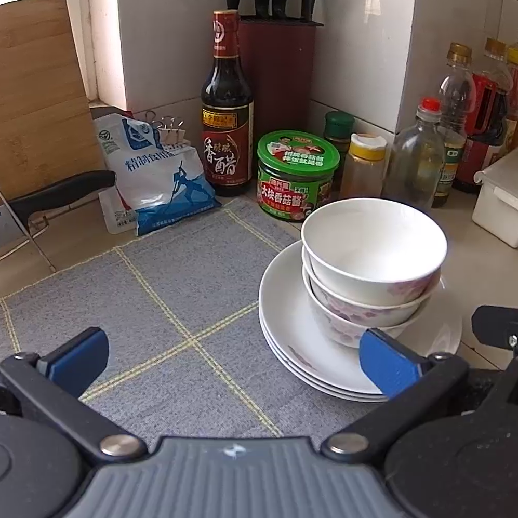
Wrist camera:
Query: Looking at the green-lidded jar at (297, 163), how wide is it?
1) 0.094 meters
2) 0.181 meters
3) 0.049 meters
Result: 1) 0.094 meters
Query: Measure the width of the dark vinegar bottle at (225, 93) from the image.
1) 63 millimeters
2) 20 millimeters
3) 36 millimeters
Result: 1) 63 millimeters
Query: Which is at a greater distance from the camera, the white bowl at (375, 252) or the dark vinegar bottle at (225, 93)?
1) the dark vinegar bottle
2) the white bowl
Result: 1) the dark vinegar bottle
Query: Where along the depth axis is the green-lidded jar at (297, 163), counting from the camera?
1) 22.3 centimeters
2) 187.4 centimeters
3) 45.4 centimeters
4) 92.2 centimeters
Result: 3) 45.4 centimeters
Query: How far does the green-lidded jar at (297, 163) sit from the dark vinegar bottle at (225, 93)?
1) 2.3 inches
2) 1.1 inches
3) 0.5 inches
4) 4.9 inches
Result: 4) 4.9 inches
